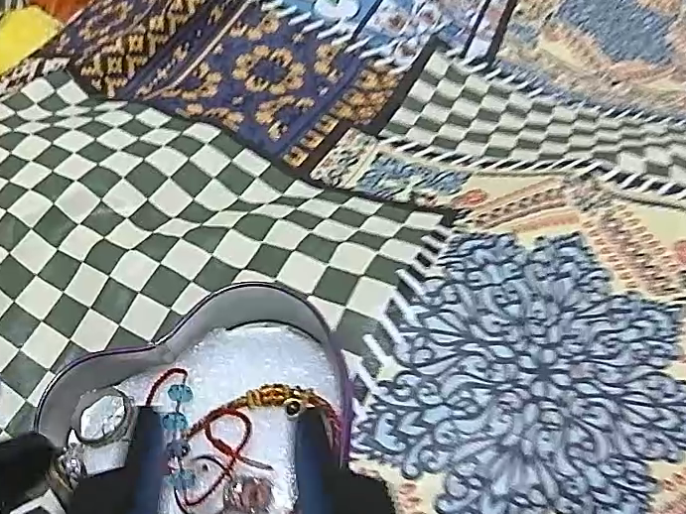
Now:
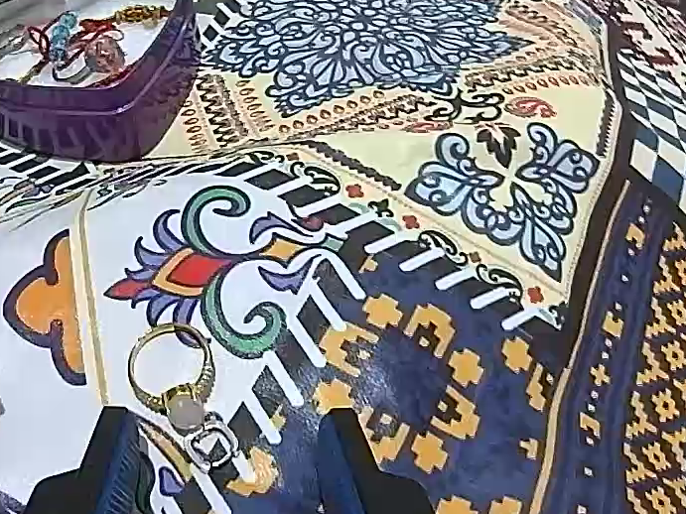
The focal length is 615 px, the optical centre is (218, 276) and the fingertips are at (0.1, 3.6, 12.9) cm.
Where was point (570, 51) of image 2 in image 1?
out of view
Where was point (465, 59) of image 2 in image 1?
[653, 447]
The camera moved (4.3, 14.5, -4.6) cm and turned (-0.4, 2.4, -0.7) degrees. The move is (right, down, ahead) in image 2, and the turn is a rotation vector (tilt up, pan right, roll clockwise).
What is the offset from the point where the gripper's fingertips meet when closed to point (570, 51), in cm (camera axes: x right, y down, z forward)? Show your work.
In image 1: out of view, so can't triangulate
Estimated depth ≈ 20.1 cm
Right of the camera ≈ 13.8 cm
Down from the camera ≈ -8.9 cm
From the fingertips = (right, down, depth) - fingertips = (13.8, -8.9, 20.1) - (0.1, 3.6, 12.9) = (13.7, -12.5, 7.2) cm
Is that point where the fingertips would close? no
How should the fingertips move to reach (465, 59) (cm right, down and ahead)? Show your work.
In image 1: (653, 447)
Lens distortion: too large to triangulate
Estimated depth ≈ 21.8 cm
Right of the camera ≈ 9.7 cm
Down from the camera ≈ -8.6 cm
From the fingertips = (right, down, depth) - fingertips = (9.7, -8.6, 21.8) - (0.1, 3.6, 12.9) = (9.6, -12.2, 8.9) cm
Is that point where the fingertips would close? no
